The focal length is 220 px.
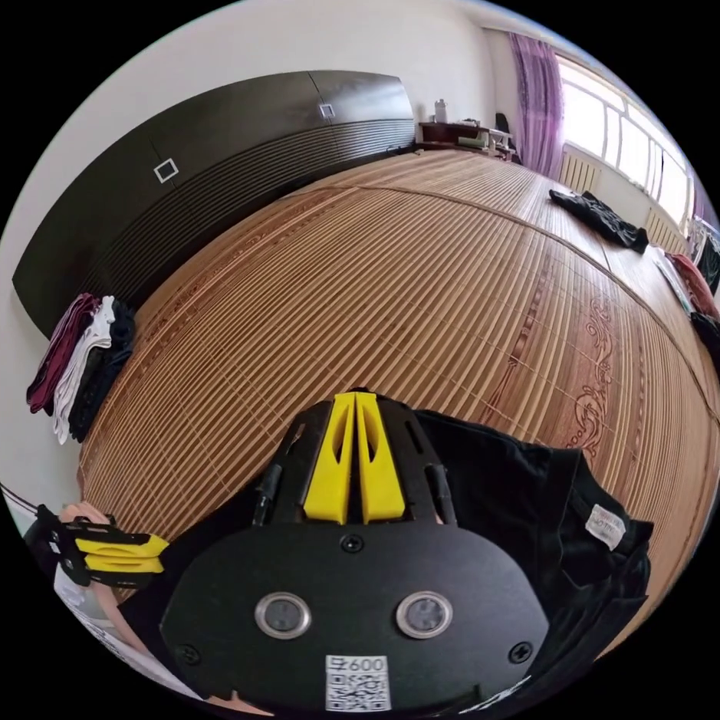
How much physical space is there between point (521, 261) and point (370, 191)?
0.546 meters

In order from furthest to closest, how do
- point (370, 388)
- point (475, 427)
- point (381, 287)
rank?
point (381, 287) → point (370, 388) → point (475, 427)

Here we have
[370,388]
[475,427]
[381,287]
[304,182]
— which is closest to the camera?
[475,427]

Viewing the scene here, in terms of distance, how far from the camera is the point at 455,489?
185 mm

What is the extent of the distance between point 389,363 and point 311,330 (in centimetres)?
13.5

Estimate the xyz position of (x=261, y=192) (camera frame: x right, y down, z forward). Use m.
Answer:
(-0.537, -0.941, 0.913)

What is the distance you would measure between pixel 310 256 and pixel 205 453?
43.8 centimetres

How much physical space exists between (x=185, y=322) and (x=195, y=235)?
30.64 inches

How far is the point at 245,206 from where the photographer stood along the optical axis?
904 millimetres

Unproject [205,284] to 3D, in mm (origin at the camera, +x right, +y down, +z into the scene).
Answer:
(-437, -219, 497)

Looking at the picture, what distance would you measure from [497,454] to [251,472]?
0.295m

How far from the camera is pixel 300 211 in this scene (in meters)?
0.621

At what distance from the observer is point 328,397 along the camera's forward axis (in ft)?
0.893

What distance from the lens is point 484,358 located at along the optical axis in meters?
0.260

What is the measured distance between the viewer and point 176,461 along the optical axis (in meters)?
0.250

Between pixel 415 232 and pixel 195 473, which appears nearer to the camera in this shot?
pixel 195 473

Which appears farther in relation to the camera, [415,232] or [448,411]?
[415,232]

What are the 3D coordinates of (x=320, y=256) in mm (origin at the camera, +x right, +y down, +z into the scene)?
(-86, -227, 438)

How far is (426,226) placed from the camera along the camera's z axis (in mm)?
437

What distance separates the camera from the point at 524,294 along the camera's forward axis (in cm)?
29.8

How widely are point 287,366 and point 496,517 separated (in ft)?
1.078

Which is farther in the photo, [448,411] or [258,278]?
[258,278]

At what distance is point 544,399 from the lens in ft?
0.705
